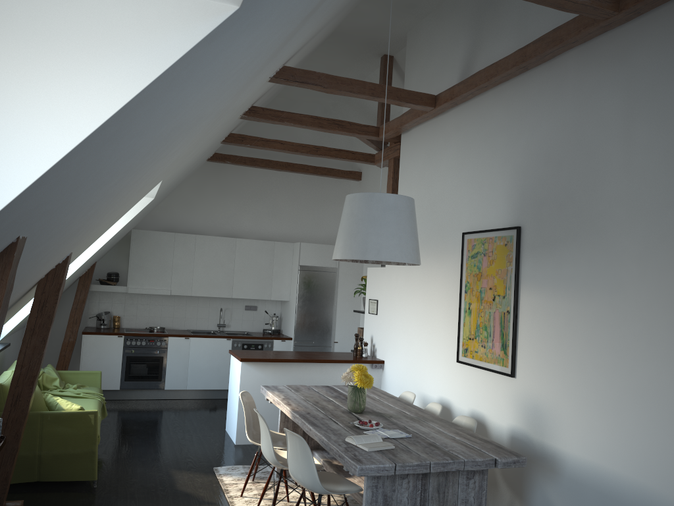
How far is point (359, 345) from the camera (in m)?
7.027
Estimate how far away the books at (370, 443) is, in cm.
362.7
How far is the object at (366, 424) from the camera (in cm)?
407.9
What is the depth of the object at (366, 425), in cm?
406.4
